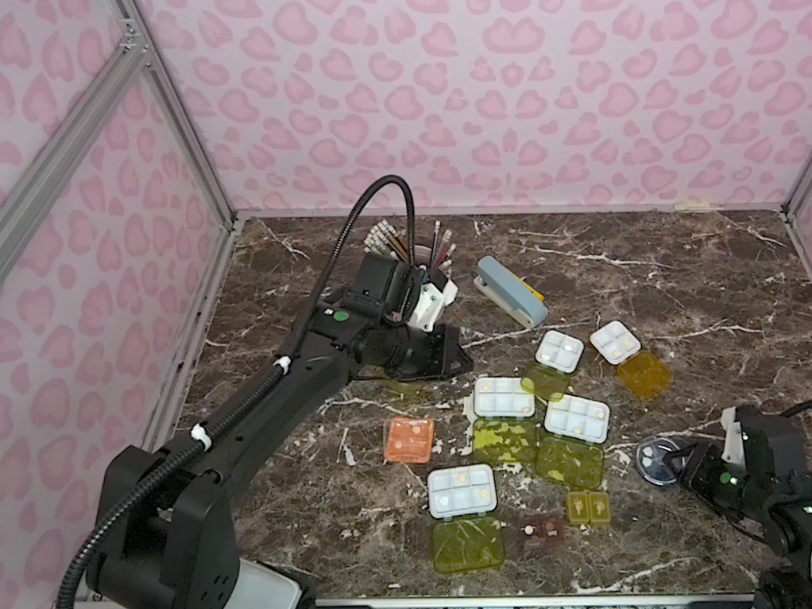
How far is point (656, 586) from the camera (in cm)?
79.1
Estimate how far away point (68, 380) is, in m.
0.826
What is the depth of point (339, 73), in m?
1.037
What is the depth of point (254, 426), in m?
0.488
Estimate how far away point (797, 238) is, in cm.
124.6
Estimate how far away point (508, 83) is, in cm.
105.6
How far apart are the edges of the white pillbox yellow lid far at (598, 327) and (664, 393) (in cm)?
15.3
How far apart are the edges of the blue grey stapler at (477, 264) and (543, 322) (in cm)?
15.8
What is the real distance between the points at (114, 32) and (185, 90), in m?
0.152
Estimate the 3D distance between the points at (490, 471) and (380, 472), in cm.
16.6
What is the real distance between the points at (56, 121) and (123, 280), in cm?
26.4
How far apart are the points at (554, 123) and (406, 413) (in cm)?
58.9
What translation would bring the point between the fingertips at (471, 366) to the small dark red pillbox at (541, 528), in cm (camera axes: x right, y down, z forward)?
9.9, 23.1, 1.8
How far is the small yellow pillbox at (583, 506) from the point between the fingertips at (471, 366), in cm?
25.5
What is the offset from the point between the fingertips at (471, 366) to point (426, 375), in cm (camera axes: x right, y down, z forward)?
-5.5, -0.5, -9.0
